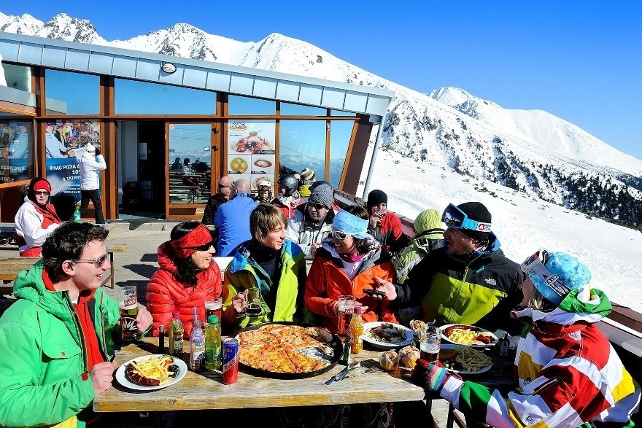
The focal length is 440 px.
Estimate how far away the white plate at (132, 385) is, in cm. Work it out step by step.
Edges: (114, 378), (187, 366)
Real span across the view ≈ 39.0 cm
Apparent span = √((187 − 114)² + (378 − 366)²) = 74 px
Depth = focal length × real span / apparent span = 440 × 39.0 / 74 = 231.9 cm
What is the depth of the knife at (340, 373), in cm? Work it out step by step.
Edges: (327, 385), (359, 361)
Real span across the view ≈ 21.9 cm
Apparent span = √((359 − 327)² + (385 − 361)²) = 40 px
Depth = focal length × real span / apparent span = 440 × 21.9 / 40 = 240.9 cm
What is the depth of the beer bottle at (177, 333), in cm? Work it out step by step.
Edges: (176, 310), (176, 356)
Real span across the view ≈ 27.1 cm
Apparent span = 356 − 310 = 46 px
Depth = focal length × real span / apparent span = 440 × 27.1 / 46 = 259.2 cm
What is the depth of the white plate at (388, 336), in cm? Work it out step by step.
Edges: (363, 332), (413, 337)
Real span across the view ≈ 33.4 cm
Apparent span = √((413 − 363)² + (337 − 332)²) = 50 px
Depth = focal length × real span / apparent span = 440 × 33.4 / 50 = 293.9 cm
